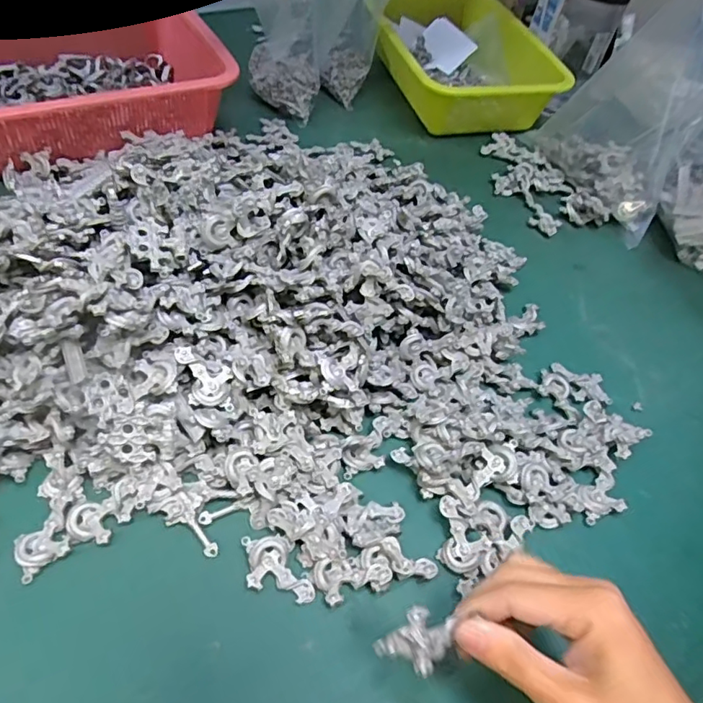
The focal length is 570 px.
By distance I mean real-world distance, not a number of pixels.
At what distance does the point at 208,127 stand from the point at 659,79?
1.969 ft

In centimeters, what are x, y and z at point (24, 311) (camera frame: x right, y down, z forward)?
(-20.4, -2.5, 35.3)

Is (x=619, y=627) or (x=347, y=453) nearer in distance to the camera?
(x=619, y=627)

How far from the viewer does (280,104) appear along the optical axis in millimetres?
668

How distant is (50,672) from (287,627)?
0.124 metres

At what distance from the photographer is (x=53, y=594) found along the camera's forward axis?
0.319 meters

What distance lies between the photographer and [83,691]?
0.965ft

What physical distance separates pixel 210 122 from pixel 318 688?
1.760 feet

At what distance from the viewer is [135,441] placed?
1.135ft

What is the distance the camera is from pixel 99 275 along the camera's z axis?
1.160 feet

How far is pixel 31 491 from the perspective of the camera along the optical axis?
351mm

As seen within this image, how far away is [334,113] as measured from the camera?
69.1cm

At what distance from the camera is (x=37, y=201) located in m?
0.384

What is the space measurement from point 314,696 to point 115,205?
33.1cm

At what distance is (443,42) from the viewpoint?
0.793 metres

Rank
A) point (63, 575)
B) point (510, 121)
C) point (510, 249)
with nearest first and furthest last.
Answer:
point (63, 575) → point (510, 249) → point (510, 121)

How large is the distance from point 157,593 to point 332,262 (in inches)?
9.76

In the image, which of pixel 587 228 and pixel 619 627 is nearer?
pixel 619 627

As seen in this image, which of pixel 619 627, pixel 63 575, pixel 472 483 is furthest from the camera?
pixel 472 483

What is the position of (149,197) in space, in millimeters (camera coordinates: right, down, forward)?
(-145, -111, 404)

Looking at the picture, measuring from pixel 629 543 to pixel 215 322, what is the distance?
313 millimetres

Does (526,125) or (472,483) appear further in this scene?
(526,125)

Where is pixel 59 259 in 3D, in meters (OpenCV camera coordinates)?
(-0.184, -0.058, 0.356)
